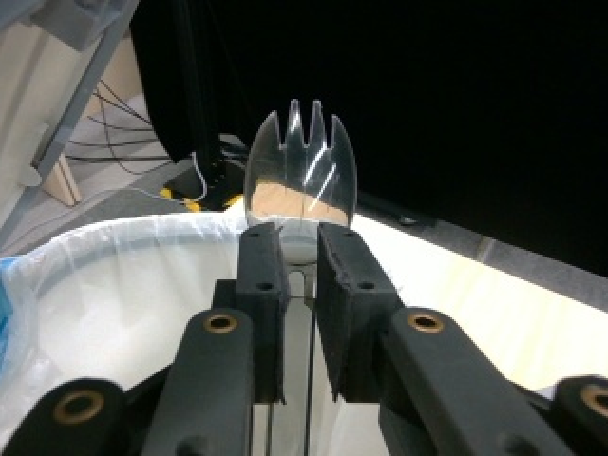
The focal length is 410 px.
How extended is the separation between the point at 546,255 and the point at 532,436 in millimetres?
1381

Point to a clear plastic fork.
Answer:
(299, 171)

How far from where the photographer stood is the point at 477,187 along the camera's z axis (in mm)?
1226

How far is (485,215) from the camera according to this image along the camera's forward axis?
127.1 centimetres

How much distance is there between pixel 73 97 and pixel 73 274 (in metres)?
0.100

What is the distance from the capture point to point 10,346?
16.5 cm

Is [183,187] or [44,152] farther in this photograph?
[183,187]

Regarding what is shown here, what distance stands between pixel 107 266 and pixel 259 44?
122.5cm

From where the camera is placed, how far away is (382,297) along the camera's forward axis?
0.079 m

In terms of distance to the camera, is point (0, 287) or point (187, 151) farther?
point (187, 151)

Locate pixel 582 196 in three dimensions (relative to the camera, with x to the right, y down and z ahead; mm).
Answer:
(699, -80, 1108)

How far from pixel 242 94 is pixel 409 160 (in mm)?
622

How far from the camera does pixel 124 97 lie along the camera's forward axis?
5.546 feet

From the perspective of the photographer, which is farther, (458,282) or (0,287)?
(458,282)

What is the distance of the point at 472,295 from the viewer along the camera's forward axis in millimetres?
509

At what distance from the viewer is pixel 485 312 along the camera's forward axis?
1.612 feet

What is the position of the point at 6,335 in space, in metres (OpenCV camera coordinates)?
(-0.129, 0.047, 0.166)

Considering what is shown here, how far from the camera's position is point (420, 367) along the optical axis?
2.44 inches
